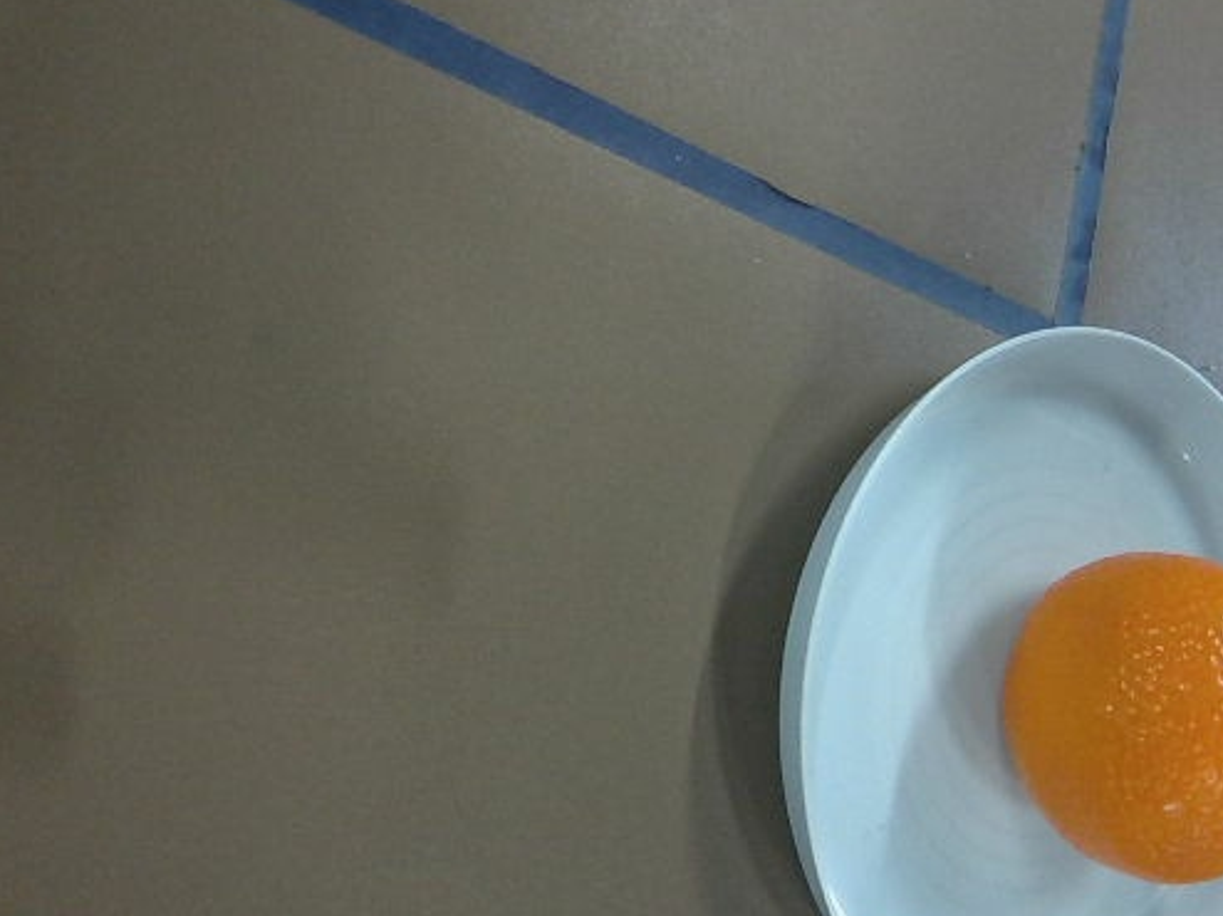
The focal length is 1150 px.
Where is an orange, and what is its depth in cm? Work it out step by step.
Pixel: (1159, 716)
Endpoints: (1112, 557), (1210, 879)
Span in the image = √((1210 - 1112)² + (879 - 557)²) = 337 px
True span ≈ 7.6 cm
Distance = focal length · true span / span in the image = 1150 · 7.6 / 337 = 25.9 cm
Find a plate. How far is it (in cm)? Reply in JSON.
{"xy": [922, 647], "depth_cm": 28.2}
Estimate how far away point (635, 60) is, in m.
0.252
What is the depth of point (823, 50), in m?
0.278
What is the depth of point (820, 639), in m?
0.265
